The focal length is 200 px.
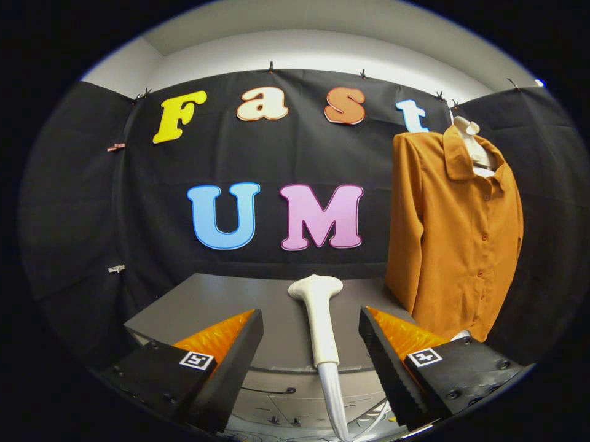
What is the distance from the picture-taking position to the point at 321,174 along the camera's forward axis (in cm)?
84.5

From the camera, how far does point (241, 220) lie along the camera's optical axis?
0.841 m

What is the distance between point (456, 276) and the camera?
30.5 cm

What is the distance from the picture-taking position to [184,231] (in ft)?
2.733

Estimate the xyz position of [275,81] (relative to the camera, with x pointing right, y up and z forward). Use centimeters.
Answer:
(-12.1, 82.1, 79.0)

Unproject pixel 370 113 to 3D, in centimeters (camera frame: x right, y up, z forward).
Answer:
(36.9, 63.2, 83.1)

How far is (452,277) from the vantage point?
0.306m

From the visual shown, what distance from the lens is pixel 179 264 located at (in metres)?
0.847

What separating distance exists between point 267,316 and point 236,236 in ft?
1.837

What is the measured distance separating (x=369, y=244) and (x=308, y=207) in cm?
34.2

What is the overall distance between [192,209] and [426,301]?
3.034 feet

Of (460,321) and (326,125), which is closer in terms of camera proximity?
(460,321)

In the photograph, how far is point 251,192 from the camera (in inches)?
32.79

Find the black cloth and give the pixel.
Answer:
(85, 214)

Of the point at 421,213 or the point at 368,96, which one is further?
the point at 368,96

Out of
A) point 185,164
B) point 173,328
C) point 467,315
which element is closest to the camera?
point 173,328

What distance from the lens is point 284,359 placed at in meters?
0.220

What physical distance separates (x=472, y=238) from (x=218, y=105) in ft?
3.738
